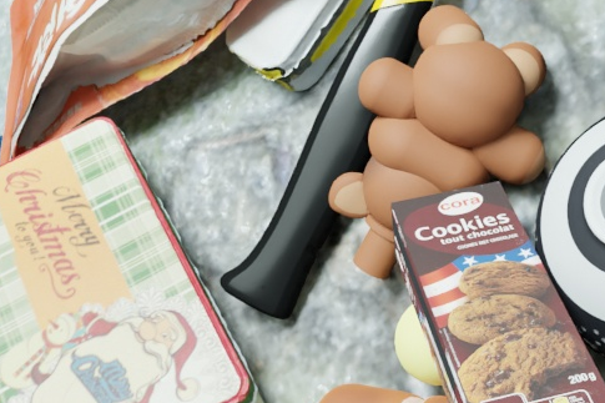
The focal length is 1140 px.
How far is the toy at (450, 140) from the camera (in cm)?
54.2
